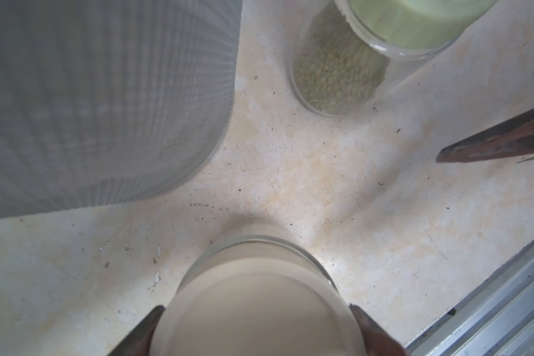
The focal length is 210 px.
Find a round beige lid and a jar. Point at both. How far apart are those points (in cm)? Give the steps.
Round beige lid: at (251, 306), depth ≈ 7.8 cm
Jar: at (365, 42), depth ≈ 10.3 cm
Difference across the image ≈ 12.5 cm
Depth difference = 10.3 - 7.8 = 2.5 cm
Total distance = sqrt(difference across the image^2 + depth difference^2) = sqrt(12.5^2 + 2.5^2) = 12.7 cm
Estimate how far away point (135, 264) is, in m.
0.178
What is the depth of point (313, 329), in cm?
7.8
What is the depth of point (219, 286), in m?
0.078
